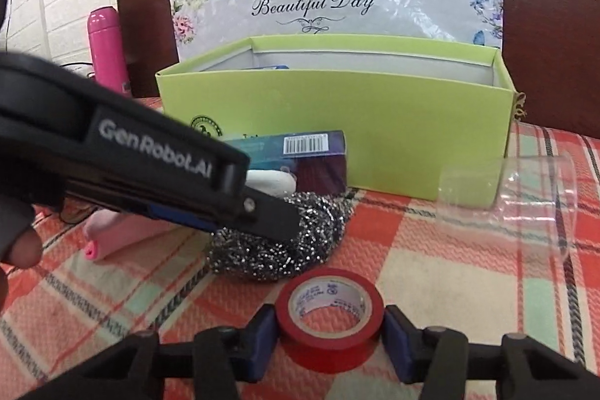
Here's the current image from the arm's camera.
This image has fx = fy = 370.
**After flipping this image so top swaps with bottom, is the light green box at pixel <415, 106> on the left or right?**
right

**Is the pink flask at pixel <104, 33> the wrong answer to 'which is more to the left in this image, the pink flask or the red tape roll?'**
no

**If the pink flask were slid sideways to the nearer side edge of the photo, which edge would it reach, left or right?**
left

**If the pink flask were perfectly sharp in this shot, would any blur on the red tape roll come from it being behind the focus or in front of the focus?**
in front of the focus

